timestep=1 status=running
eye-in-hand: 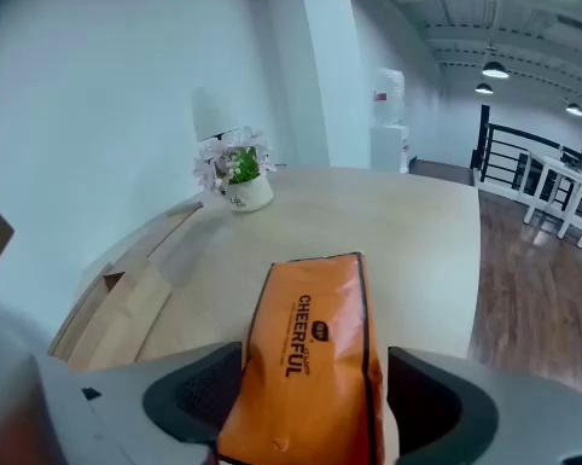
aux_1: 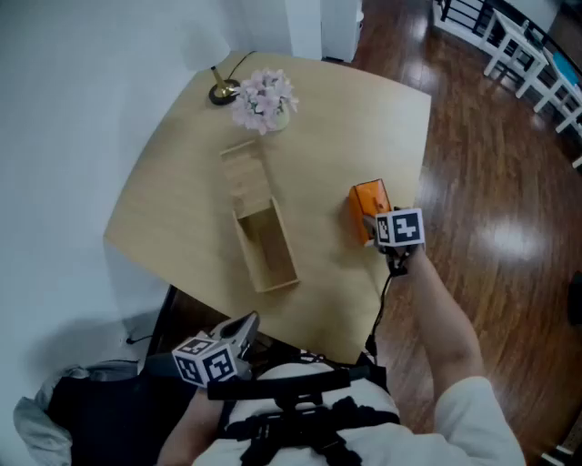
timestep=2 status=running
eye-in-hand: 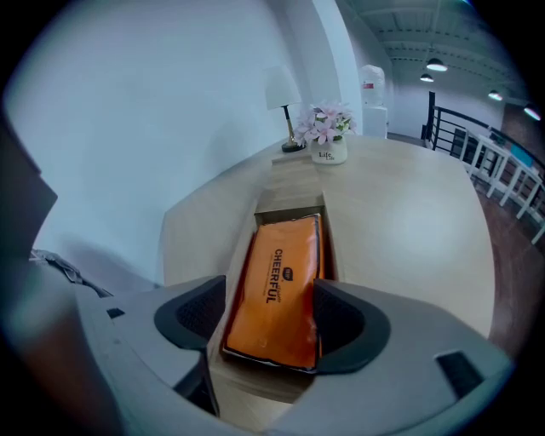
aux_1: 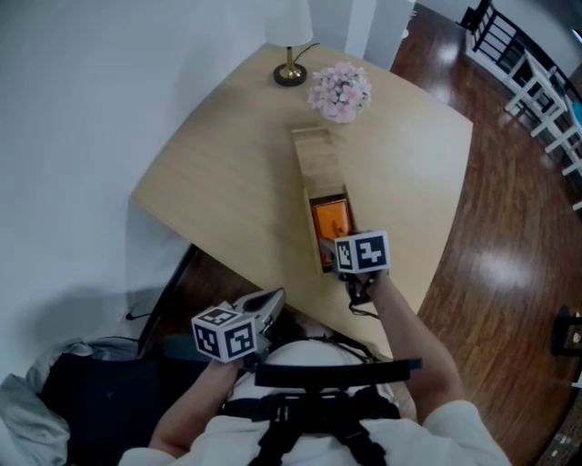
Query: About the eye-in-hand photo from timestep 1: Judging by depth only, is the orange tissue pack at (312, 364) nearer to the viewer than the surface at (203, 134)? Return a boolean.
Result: True
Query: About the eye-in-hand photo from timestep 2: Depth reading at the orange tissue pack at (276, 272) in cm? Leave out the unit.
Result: 11
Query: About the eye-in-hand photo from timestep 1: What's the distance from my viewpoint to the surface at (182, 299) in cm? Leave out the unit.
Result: 26
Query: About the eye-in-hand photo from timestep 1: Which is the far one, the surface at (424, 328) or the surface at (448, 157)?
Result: surface at (448, 157)
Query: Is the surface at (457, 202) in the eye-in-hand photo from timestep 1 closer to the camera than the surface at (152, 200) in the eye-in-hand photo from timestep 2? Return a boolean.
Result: True
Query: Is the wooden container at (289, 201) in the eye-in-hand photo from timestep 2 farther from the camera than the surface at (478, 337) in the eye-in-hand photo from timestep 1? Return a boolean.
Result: False
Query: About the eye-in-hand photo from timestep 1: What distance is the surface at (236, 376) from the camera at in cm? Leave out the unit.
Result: 7
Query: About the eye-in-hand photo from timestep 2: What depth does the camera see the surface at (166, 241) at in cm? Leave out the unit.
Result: 37
